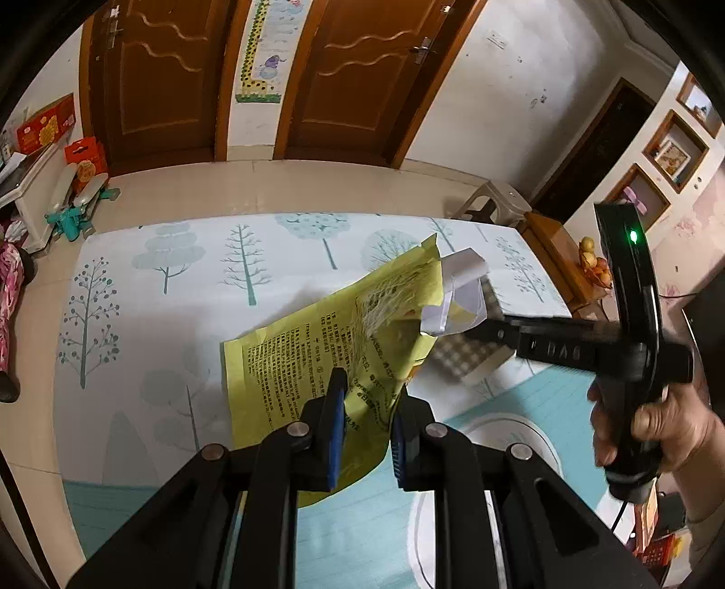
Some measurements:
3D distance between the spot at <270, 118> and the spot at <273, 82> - 22.6 cm
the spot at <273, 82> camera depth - 103.3 cm
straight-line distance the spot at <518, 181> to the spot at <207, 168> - 274.7 cm
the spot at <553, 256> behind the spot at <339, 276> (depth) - 73.1 cm
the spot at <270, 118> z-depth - 122.2 cm
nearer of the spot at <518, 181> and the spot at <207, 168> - the spot at <207, 168>
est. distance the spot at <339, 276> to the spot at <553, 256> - 113.6 cm
